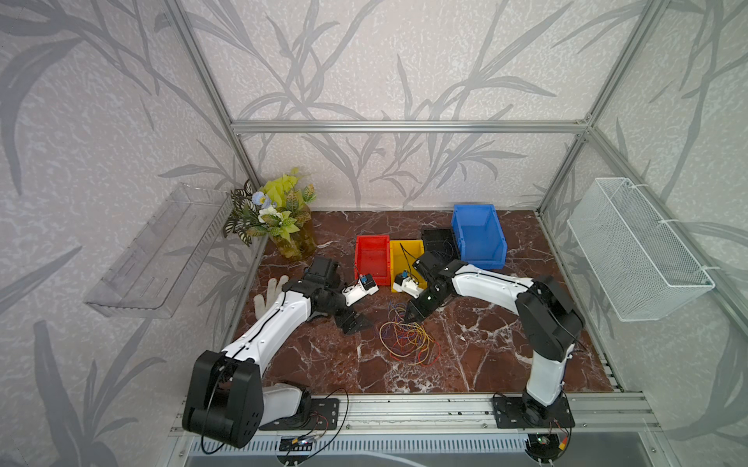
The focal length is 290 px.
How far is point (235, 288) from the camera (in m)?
1.024
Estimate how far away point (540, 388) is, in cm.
61.9
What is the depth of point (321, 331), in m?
0.898
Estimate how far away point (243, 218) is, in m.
0.887
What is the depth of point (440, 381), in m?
0.803
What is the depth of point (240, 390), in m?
0.406
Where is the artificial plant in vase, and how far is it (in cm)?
(277, 209), 91.3 cm
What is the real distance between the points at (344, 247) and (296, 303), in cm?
55.4
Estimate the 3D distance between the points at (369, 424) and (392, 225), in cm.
68.9
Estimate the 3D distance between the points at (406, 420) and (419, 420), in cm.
3.4
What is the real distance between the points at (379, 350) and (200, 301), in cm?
55.1
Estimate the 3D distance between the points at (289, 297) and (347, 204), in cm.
73.0
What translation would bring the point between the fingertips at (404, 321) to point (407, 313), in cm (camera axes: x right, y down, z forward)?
0.6, -2.9, -2.0
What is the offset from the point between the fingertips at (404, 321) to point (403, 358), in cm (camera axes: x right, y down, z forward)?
-0.7, 9.9, -3.0
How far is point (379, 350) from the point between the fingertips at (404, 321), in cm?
11.4
